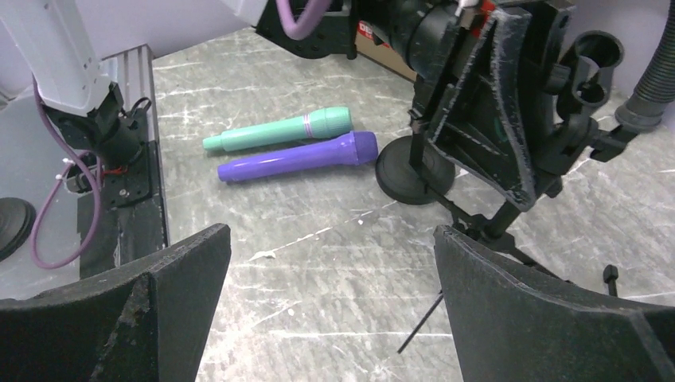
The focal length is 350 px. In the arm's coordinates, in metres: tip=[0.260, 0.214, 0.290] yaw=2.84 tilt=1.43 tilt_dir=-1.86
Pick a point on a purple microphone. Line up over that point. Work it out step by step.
Purple microphone: pixel (350, 150)
Spot straight below the gripper: (366, 338)
Offset right in the image ~ -0.011 m
Offset up in the image ~ 0.232 m
Image right, in the arm's axes = (cos(yaw), sin(yaw)) = (cos(2.84), sin(2.84)) = (-0.955, 0.297)
Image up, in the arm's axes = (-sin(yaw), cos(yaw)) = (-0.297, -0.955)
Move = offset right * image right + offset up * image up = -0.011 * (-0.955, 0.297) + 0.232 * (-0.297, -0.955) = (-0.058, -0.225) m
Goal = tip + move = (0.260, 0.214) + (-0.058, -0.225) = (0.202, -0.011) m
Length of the move = sqrt((-0.058)**2 + (-0.225)**2) = 0.232 m
Lined up already (within 0.02 m)? 0.232 >= 0.02, so no
